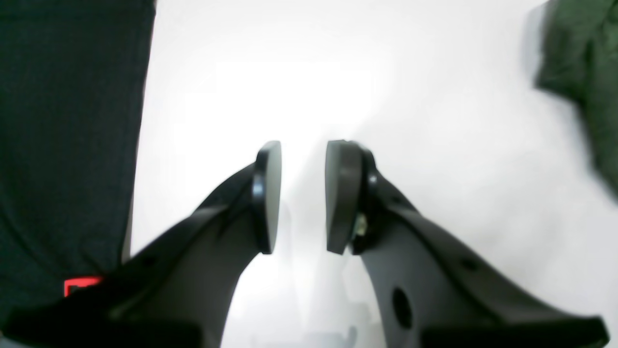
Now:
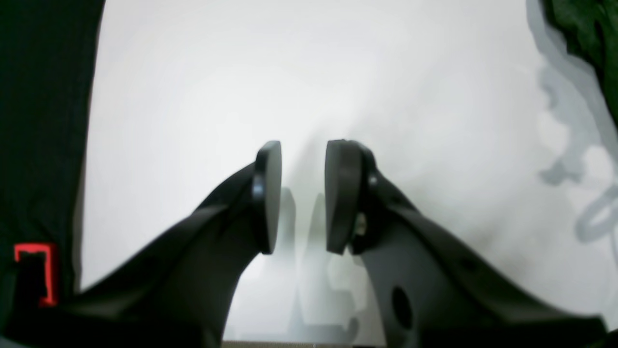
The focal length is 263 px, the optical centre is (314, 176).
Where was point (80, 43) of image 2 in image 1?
[129, 96]
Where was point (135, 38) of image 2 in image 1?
[177, 90]
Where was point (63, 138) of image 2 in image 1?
[113, 181]
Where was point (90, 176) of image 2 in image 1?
[137, 215]
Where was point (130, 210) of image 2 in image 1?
hidden
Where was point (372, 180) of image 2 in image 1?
on the gripper
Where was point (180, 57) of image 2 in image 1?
[217, 107]
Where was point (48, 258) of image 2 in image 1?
hidden
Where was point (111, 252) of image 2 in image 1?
hidden
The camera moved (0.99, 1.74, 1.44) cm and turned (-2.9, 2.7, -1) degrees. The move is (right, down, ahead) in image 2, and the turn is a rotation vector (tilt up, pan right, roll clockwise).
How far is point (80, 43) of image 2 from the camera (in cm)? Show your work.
In image 1: (129, 96)
Lens distortion: small
Without the rotation = (129, 96) rotated by (2.9, -2.7, 1) degrees = (108, 75)
Disparity in y = 75 − 43 = 32 px
Pixels from centre = 75 − 176 = -101 px
Depth = (focal length × move down − pixels from centre × move ahead) ÷ disparity = (263 × 1.74 − (-101) × 1.44) ÷ 32 = (457.62 − (-145.44)) ÷ 32 = 603.06 ÷ 32 = 18.8 cm
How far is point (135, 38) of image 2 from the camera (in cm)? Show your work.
In image 1: (177, 90)
Lens distortion: small
Without the rotation = (177, 90) rotated by (2.9, -2.7, 1) degrees = (160, 70)
Disparity in y = 70 − 38 = 32 px
Pixels from centre = 70 − 176 = -106 px
Depth = (focal length × move down − pixels from centre × move ahead) ÷ disparity = (263 × 1.74 − (-106) × 1.44) ÷ 32 = (457.62 − (-152.64)) ÷ 32 = 610.26 ÷ 32 = 19.1 cm
